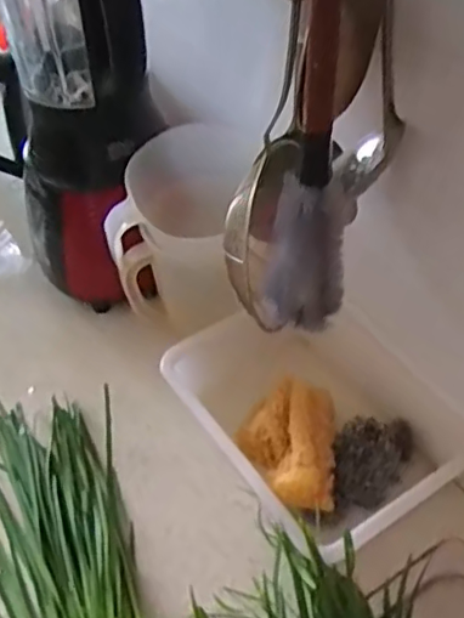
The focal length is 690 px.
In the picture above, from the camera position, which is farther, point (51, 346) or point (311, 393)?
point (51, 346)

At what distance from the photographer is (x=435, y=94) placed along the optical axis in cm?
48.5

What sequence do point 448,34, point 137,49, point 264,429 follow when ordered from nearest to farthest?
1. point 448,34
2. point 137,49
3. point 264,429

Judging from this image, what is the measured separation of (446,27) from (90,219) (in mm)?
440

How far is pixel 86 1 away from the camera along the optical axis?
0.570 m

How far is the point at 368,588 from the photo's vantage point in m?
0.618

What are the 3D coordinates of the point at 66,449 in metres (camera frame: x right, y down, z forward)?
(-0.172, 0.145, 0.711)

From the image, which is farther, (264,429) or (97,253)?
(97,253)

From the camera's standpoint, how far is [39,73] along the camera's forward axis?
698mm

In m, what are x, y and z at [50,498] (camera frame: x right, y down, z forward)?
(-0.178, 0.184, 0.672)

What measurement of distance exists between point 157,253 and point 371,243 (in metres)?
0.215

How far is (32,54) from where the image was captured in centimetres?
68.3

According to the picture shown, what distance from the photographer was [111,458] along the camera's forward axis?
2.306 feet

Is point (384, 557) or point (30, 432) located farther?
point (30, 432)

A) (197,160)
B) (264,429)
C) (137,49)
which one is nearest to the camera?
(137,49)

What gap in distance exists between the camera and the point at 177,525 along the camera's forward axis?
2.195ft

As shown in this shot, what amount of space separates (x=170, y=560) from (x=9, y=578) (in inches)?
5.80

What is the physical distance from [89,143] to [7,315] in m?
0.246

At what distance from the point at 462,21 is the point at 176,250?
0.349m

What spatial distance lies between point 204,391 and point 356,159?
310mm

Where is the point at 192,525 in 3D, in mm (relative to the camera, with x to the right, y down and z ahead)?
(-38, 204, 666)

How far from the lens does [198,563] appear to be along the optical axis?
2.112ft

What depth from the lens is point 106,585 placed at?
0.591 m
